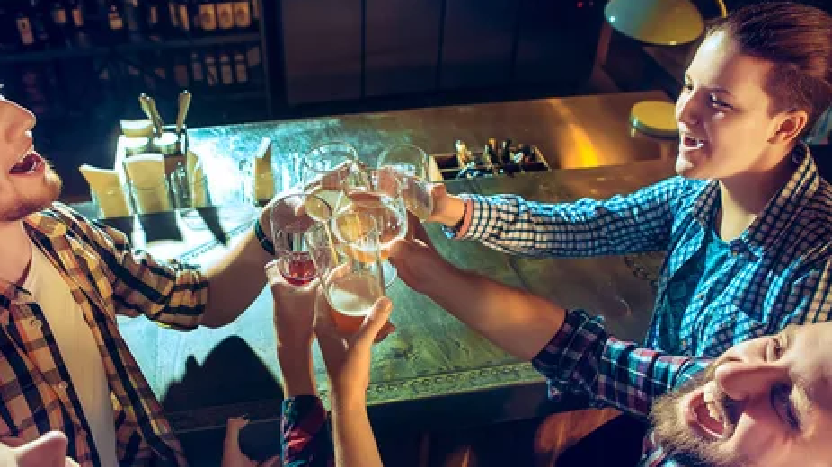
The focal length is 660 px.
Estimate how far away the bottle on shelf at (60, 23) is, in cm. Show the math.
Edges: (61, 1), (54, 45)
True span ≈ 35.7 cm
Apparent span = √((61 − 54)² + (45 − 1)²) = 45 px
Distance from the camera = focal length × true span / apparent span = 660 × 35.7 / 45 = 523.6 cm
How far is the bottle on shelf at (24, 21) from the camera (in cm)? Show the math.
Edges: (20, 5), (30, 47)
True span ≈ 34.0 cm
Apparent span = √((30 − 20)² + (47 − 5)²) = 43 px
Distance from the camera = focal length × true span / apparent span = 660 × 34.0 / 43 = 521.9 cm
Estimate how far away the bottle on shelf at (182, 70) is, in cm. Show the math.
Edges: (180, 56), (182, 89)
True span ≈ 28.3 cm
Apparent span = √((182 − 180)² + (89 − 56)²) = 33 px
Distance from the camera = focal length × true span / apparent span = 660 × 28.3 / 33 = 566.0 cm
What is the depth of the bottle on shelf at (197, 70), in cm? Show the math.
Edges: (196, 52), (198, 84)
True span ≈ 27.8 cm
Apparent span = √((198 − 196)² + (84 − 52)²) = 32 px
Distance from the camera = focal length × true span / apparent span = 660 × 27.8 / 32 = 573.4 cm
